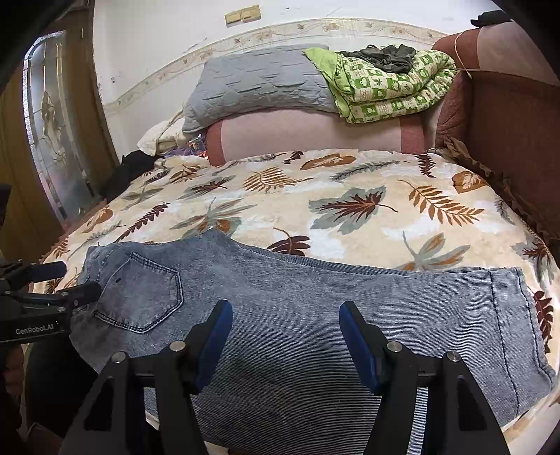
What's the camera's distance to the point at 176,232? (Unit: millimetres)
374
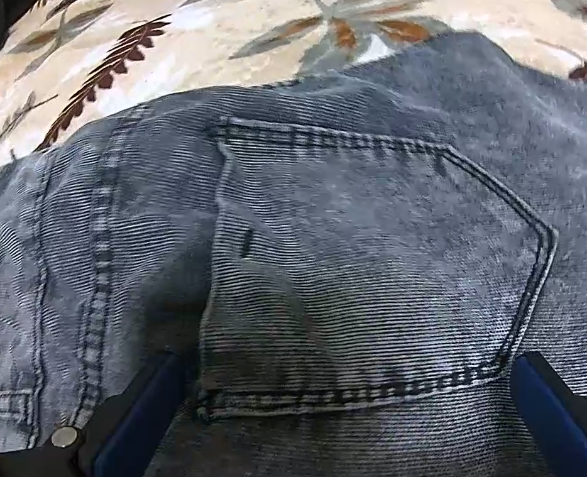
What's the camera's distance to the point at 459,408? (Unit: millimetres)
98
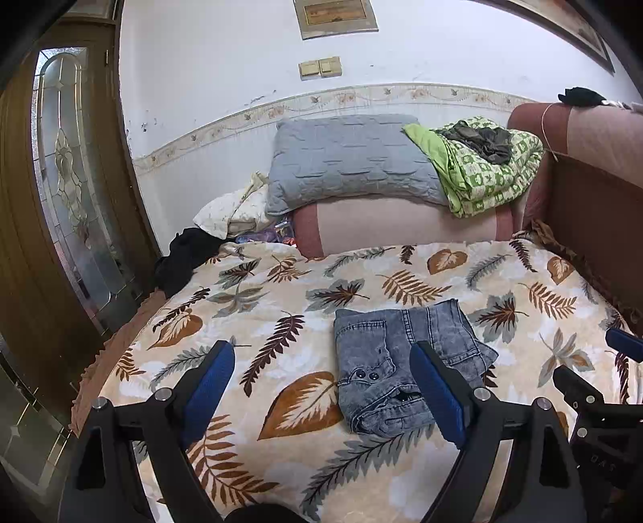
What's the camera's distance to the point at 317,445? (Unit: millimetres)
277
